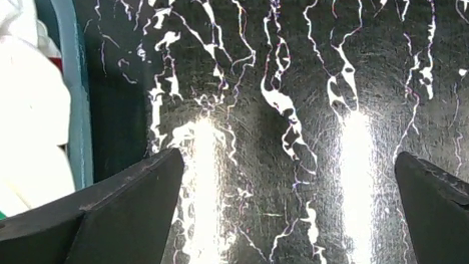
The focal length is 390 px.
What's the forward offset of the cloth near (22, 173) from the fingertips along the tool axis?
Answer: 1.4 in
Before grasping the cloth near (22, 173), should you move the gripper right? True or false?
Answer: false
